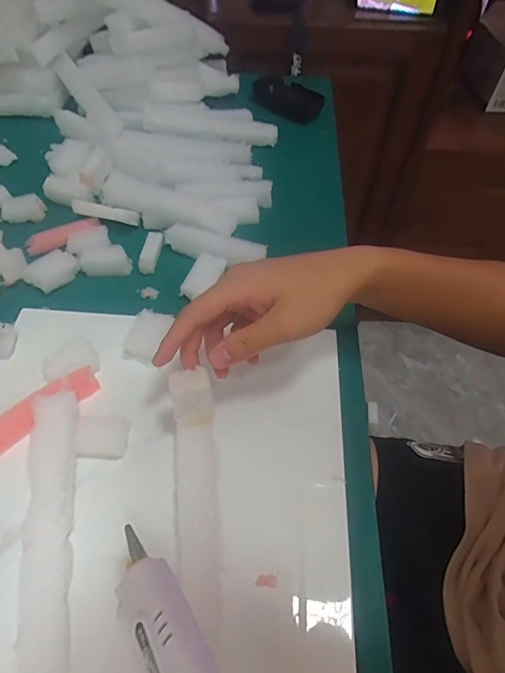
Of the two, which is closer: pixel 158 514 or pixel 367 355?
pixel 158 514

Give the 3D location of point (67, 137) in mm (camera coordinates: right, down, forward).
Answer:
(-228, -245, 554)

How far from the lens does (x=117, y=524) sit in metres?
0.319

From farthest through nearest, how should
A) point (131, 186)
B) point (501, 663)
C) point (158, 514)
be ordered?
point (131, 186) > point (501, 663) > point (158, 514)

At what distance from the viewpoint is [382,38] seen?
764 millimetres

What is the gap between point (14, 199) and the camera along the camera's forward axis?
1.670ft

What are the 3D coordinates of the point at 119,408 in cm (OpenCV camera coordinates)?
(-11.0, 5.9, 36.9)

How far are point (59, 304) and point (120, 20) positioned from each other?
407 millimetres

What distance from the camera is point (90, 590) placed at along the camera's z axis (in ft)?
0.945

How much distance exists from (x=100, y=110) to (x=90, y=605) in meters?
0.537

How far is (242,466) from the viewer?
1.146 feet

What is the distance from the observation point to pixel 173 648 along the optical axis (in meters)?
0.198

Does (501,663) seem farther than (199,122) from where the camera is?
No

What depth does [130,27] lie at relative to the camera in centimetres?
59.2

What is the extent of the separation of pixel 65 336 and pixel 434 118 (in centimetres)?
85.1

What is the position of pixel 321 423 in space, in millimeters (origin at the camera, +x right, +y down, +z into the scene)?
(58, 72, 374)

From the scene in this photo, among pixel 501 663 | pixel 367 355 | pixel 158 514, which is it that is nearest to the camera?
pixel 158 514

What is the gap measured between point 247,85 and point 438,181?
1.836 ft

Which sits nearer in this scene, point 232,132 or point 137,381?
point 137,381

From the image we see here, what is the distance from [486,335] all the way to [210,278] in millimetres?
261

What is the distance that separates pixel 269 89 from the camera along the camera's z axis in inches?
27.04

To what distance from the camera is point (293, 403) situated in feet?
1.255

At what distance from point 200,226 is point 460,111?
0.780 metres
